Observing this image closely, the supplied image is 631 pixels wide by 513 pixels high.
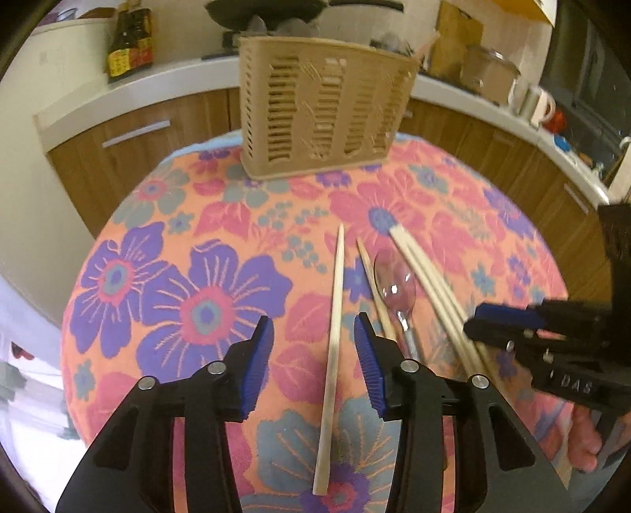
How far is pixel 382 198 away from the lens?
0.800 feet

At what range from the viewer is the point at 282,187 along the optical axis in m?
0.23

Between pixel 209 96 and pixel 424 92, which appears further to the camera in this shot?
pixel 424 92

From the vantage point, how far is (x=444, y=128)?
486mm

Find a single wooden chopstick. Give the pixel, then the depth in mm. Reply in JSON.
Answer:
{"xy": [333, 336], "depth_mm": 150}

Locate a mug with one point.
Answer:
[538,105]

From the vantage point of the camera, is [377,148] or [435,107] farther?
[435,107]

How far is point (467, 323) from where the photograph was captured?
14.1 centimetres

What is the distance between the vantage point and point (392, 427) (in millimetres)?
119

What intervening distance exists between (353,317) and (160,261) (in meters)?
0.15

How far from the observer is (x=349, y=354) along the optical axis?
5.75 inches

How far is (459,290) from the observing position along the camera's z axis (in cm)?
18.6

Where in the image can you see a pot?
(489, 71)

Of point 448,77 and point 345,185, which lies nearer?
point 345,185

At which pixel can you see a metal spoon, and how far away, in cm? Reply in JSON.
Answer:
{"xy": [396, 288], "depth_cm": 17.1}

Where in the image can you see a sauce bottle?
(130, 40)

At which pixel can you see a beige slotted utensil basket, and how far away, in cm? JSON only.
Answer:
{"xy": [322, 115], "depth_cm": 20.1}

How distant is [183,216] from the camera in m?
0.20

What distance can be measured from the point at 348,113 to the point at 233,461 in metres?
0.30

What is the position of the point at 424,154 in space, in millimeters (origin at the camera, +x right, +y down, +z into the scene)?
(177, -173, 334)

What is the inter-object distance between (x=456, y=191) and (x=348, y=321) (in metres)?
0.25

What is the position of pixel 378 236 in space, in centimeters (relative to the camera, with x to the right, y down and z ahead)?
(5.6, -2.2, 20.9)

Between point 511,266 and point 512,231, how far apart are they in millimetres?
80
